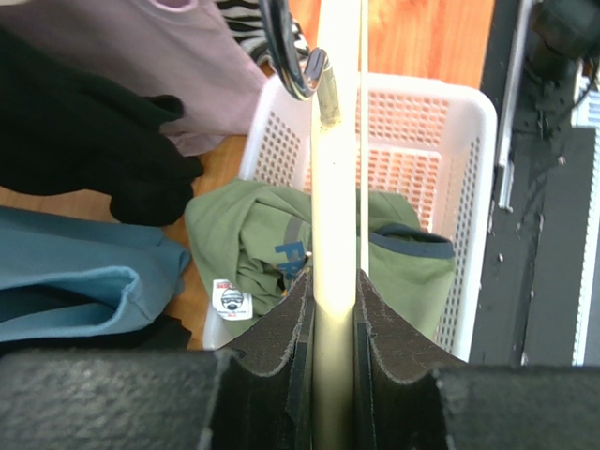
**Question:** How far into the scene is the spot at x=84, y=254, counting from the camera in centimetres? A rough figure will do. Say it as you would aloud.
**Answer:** thirty-seven centimetres

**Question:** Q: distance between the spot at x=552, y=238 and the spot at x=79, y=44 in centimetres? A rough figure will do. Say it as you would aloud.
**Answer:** fifty-three centimetres

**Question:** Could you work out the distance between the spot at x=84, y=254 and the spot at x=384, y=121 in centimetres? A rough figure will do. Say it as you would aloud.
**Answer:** thirty-six centimetres

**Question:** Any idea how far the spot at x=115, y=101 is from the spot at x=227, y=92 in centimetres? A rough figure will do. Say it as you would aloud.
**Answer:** sixteen centimetres

